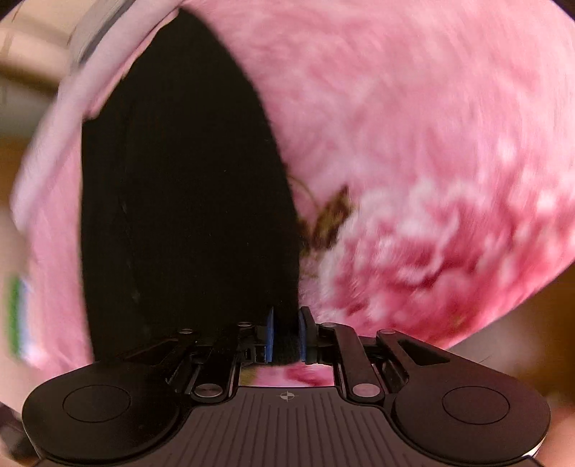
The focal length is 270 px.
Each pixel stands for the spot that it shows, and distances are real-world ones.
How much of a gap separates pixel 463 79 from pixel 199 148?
26.1 cm

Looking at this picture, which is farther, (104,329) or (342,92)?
(104,329)

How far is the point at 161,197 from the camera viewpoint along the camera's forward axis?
10.68 inches

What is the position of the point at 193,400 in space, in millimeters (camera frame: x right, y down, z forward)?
(-23, 37, 54)

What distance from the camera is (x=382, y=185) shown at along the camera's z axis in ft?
0.599

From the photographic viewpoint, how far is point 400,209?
0.175 meters

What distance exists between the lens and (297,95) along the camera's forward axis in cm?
22.4

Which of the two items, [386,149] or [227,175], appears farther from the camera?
[227,175]

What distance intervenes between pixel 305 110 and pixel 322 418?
231mm

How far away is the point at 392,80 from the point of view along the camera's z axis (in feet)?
0.605

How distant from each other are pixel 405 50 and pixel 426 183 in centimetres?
13.9

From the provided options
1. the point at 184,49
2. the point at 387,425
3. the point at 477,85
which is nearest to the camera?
the point at 387,425

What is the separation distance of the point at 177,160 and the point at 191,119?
0.165ft

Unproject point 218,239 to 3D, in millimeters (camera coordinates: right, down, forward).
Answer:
(-61, -7, 225)

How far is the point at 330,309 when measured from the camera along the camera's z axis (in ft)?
0.617

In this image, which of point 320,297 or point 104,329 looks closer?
point 320,297

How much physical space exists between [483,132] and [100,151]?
1.968ft

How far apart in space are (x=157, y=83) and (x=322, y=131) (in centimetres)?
32.5

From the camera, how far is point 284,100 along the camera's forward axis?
0.741 ft

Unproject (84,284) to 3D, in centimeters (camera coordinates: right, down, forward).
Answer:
(-35.4, 6.3, 35.9)

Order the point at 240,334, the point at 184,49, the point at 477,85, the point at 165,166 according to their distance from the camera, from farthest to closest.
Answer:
the point at 184,49
the point at 165,166
the point at 477,85
the point at 240,334

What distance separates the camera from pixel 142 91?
365 millimetres

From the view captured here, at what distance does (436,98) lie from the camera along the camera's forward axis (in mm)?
165
